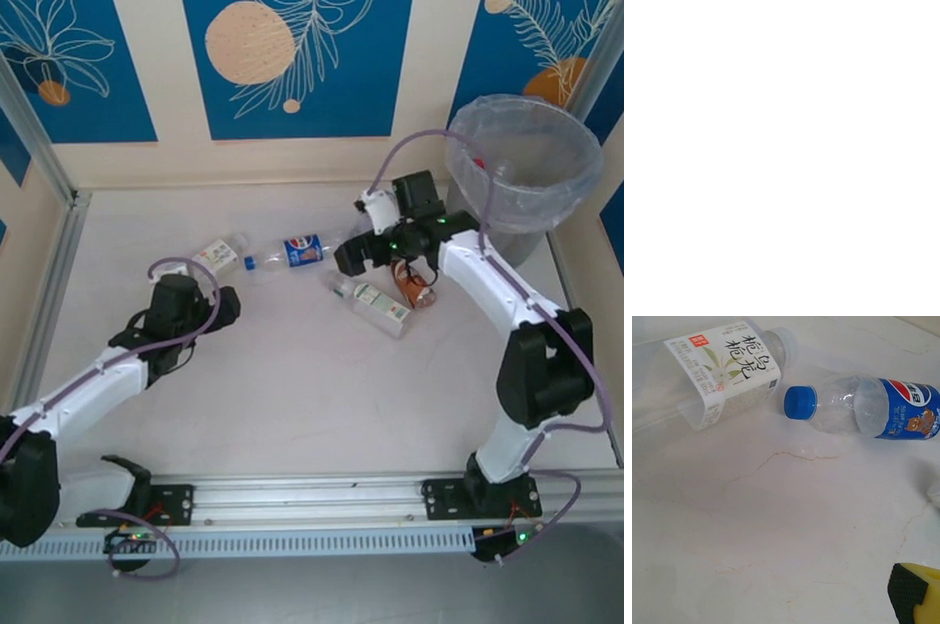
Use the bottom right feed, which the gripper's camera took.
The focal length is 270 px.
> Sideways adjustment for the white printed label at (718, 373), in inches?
1.1 in left
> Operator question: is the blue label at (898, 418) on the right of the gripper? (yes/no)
Yes
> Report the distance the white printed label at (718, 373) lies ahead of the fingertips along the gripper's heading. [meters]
0.145 m
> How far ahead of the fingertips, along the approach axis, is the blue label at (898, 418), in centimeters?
19.0 cm
